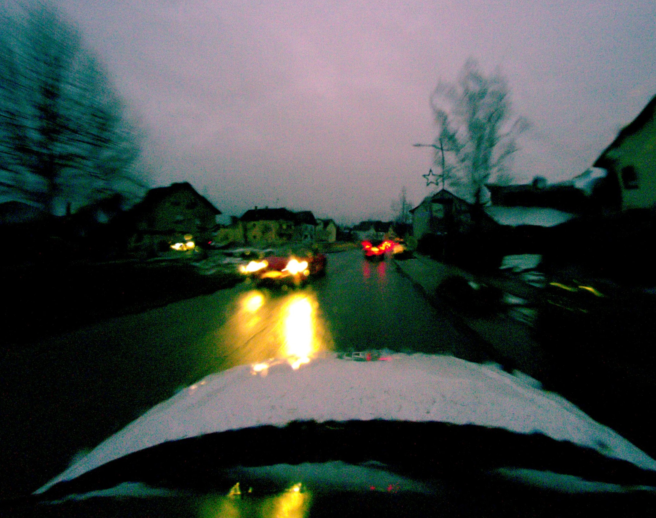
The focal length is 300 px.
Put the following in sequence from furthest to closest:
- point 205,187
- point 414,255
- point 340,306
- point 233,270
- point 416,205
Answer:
point 416,205 → point 414,255 → point 205,187 → point 233,270 → point 340,306

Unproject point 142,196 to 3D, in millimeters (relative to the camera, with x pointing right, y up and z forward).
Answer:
(-6625, 2266, 11303)

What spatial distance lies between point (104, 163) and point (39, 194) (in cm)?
271

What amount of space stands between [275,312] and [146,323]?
2388 millimetres

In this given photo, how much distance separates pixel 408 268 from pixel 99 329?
12718 millimetres

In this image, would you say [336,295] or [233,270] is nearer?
[336,295]

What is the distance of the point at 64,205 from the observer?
11.0 m

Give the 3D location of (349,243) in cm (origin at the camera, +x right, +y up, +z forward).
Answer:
(404, 261, 5146)

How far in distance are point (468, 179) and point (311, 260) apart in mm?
6175

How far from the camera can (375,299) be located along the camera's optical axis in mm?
7555

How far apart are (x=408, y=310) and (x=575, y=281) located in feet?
13.1

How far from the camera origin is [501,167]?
6.65 meters

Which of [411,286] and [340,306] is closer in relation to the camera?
[340,306]

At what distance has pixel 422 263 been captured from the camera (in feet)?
58.7

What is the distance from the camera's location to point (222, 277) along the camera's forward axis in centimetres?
1225

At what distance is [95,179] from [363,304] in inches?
412

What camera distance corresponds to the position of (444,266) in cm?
1531

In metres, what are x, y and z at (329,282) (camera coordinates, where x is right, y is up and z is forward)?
(0.12, -0.82, 10.68)

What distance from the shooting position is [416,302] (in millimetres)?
7153

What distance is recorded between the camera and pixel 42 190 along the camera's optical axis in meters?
11.0

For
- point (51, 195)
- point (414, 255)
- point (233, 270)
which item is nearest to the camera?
point (51, 195)

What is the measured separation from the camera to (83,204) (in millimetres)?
10813

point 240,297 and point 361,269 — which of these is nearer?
point 240,297
